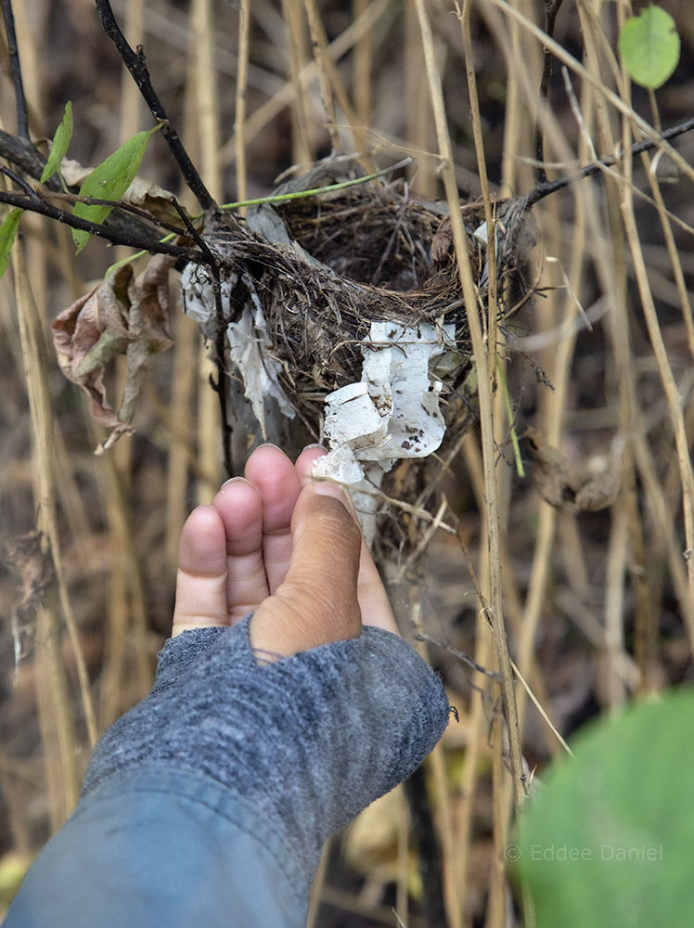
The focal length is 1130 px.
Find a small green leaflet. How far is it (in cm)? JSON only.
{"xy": [109, 182], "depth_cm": 35.5}
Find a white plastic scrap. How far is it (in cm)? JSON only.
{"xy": [238, 340], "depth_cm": 41.0}
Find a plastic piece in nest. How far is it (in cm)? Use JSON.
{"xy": [387, 402], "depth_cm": 39.7}
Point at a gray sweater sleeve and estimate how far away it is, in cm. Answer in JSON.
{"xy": [286, 728], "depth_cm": 34.6}
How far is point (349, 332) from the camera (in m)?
0.406
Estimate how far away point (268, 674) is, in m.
0.351
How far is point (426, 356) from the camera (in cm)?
40.5
